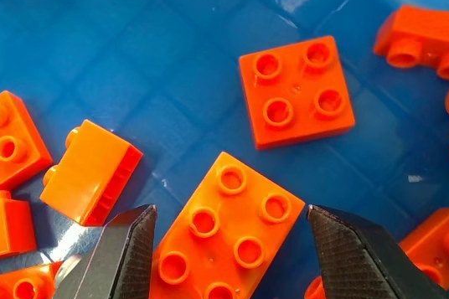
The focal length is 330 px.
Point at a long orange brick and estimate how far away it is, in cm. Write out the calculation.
Pixel: (220, 265)
Opposite edges: (162, 239), (252, 294)
Size in the image = √((252 − 162)² + (294 − 239)²) = 105 px
Actual size ≈ 3.1 cm
Depth = focal length × actual size ÷ size in the image = 330 × 3.1 ÷ 105 = 9.7 cm
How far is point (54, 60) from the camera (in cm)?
13.9
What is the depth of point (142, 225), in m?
0.09
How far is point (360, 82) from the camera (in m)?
0.12
